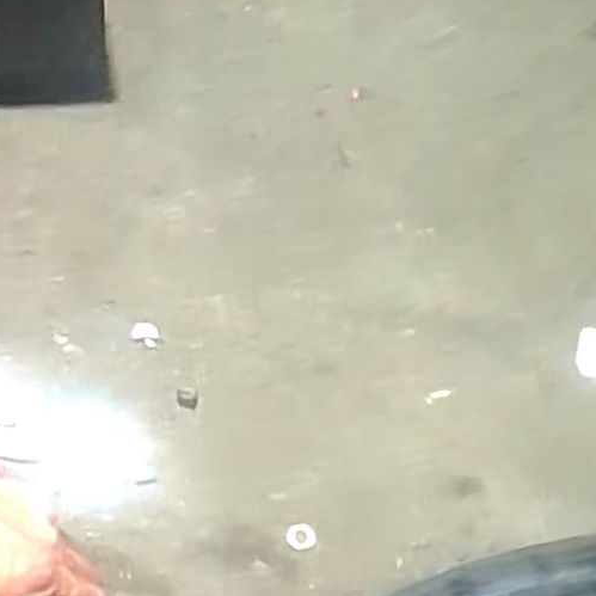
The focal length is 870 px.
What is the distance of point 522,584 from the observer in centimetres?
48.1

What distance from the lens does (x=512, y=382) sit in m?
0.644

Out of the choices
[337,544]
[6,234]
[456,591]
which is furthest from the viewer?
[6,234]

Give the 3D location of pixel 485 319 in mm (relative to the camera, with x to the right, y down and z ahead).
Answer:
(138, 16, 679)

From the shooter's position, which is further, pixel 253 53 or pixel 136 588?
pixel 253 53

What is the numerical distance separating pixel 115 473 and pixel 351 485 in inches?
5.98

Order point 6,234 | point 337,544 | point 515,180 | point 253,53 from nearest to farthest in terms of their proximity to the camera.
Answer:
point 337,544 < point 6,234 < point 515,180 < point 253,53

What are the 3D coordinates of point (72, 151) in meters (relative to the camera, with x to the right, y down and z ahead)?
(-0.194, -0.127, 0.733)

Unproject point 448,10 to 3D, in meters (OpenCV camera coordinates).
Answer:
(0.158, -0.308, 0.962)

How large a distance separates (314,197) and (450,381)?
203 millimetres

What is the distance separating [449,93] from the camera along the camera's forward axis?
0.858m

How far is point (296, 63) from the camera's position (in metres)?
0.869

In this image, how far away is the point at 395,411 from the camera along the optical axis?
24.29 inches

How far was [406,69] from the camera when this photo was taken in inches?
34.30

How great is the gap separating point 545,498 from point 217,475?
0.214 meters

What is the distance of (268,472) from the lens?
56.5cm

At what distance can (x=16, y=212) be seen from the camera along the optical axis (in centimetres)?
68.5

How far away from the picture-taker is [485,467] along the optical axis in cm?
60.1

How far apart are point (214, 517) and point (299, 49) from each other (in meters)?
0.529

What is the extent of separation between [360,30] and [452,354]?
410mm

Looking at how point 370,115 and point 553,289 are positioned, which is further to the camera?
point 370,115

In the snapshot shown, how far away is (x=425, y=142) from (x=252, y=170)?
0.528 ft

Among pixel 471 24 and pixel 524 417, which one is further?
pixel 471 24
